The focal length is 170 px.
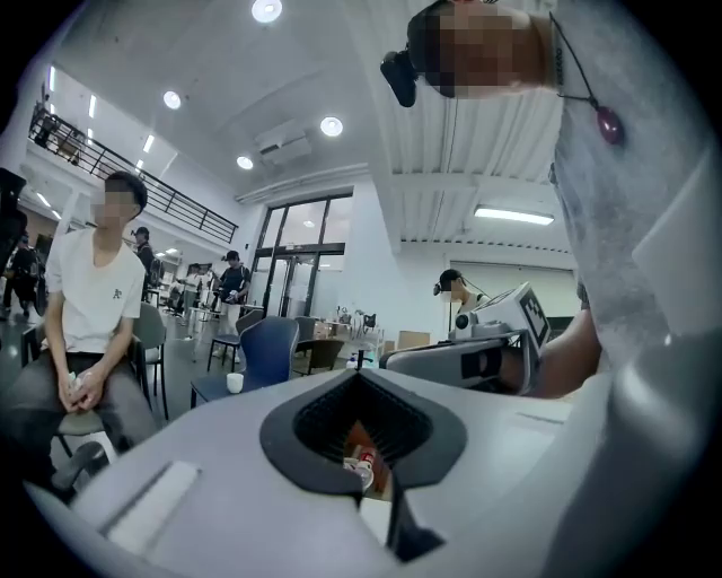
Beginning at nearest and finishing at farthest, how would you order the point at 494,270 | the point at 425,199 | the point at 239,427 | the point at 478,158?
the point at 239,427
the point at 478,158
the point at 425,199
the point at 494,270

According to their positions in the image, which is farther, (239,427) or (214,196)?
(214,196)

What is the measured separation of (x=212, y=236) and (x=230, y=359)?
4968mm

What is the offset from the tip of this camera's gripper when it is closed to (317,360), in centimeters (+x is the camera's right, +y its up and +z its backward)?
(-32.5, -56.1, -119.3)

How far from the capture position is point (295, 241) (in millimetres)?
5012

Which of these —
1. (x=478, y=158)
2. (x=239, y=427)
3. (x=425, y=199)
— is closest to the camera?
(x=239, y=427)

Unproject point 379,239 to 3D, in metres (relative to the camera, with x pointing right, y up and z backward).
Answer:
(0.547, 1.081, -3.907)

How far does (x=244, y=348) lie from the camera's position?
958 mm

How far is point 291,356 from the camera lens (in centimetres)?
83.6

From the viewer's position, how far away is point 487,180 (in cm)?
151.5

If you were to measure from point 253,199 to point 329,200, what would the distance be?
10.175 ft

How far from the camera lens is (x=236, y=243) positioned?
17.762 ft

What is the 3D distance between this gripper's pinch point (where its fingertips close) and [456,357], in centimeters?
7.1

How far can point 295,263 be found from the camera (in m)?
4.843

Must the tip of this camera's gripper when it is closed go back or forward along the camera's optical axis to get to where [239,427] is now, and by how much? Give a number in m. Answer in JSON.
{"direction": "back", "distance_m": 0.066}

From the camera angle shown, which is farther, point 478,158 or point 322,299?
point 322,299

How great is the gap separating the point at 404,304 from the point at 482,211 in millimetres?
2258

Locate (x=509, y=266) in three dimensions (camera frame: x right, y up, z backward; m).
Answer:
(3.465, 0.422, -3.073)

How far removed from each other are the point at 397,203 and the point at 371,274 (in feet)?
5.904

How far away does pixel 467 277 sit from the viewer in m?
3.307

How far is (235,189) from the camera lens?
510.4cm

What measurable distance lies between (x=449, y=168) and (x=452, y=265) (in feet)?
7.564

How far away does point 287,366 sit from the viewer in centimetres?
85.2

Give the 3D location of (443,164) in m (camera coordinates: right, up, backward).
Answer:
(0.987, 1.371, -1.550)

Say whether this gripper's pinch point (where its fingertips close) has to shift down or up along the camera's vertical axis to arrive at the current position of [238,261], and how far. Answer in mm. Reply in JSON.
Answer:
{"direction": "up", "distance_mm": 436}

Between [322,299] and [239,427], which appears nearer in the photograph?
[239,427]

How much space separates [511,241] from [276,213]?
6.918 metres
